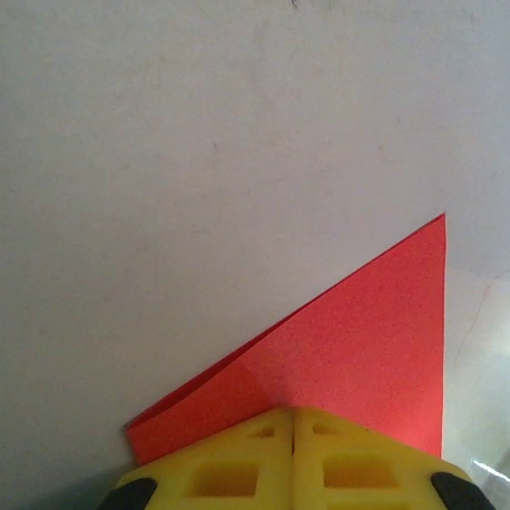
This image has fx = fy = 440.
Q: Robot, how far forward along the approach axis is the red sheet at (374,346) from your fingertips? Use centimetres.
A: 2.5 centimetres.
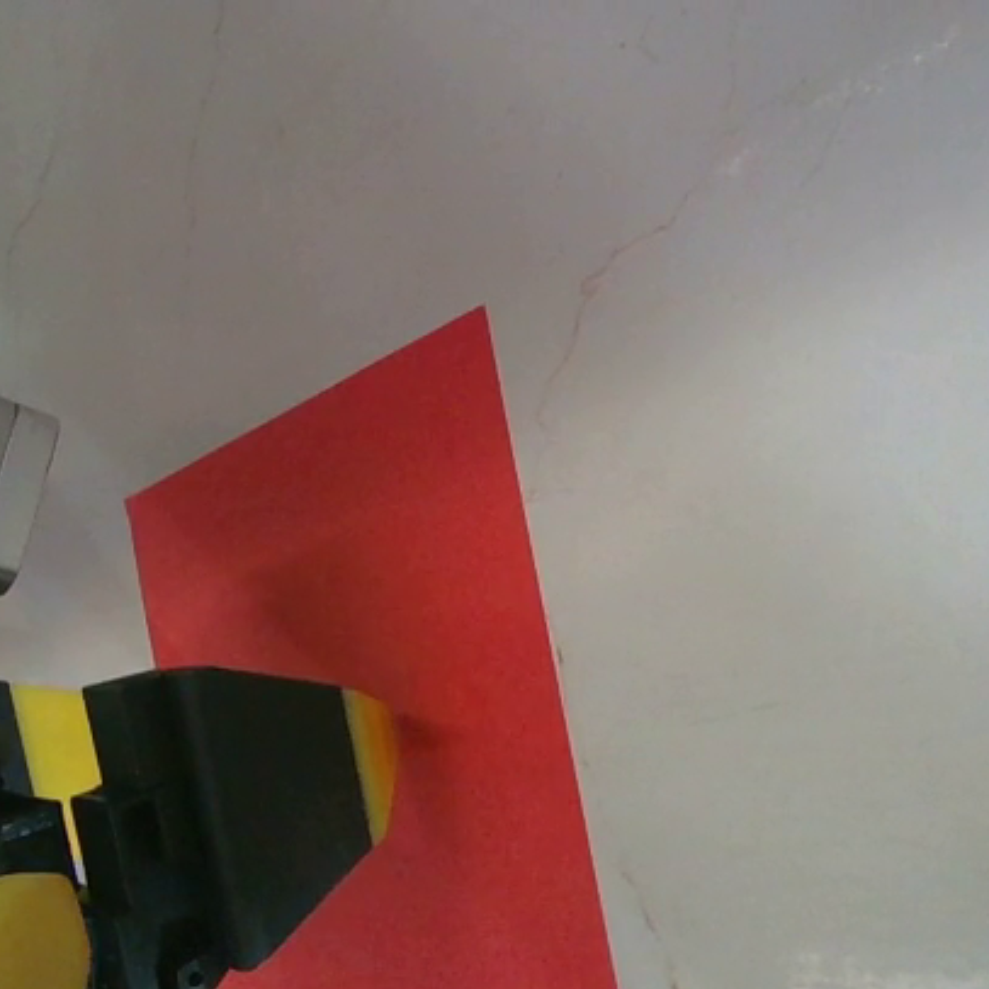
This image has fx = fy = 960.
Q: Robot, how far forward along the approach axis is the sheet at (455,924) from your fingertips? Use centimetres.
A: 10.6 centimetres.
